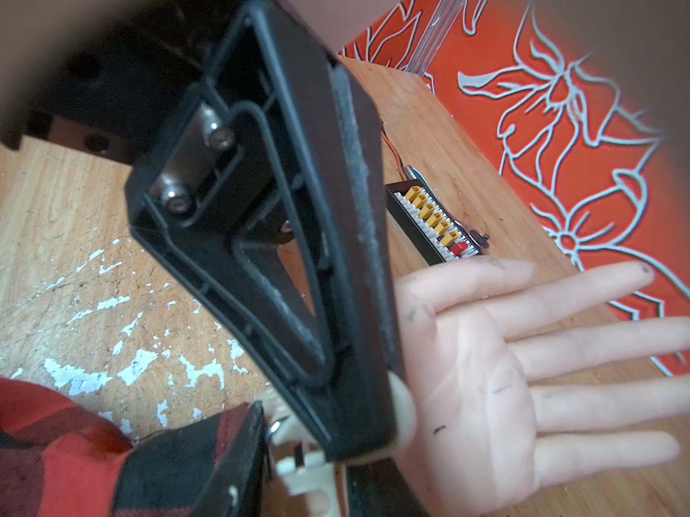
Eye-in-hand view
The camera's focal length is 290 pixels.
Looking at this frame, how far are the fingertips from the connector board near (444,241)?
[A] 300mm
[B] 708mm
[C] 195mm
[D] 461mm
[A]
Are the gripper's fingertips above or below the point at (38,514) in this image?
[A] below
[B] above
[B]
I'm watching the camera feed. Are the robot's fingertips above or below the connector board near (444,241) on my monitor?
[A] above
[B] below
[B]
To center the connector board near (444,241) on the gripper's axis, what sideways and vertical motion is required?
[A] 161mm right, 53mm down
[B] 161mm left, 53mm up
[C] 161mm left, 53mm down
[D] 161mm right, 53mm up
[A]
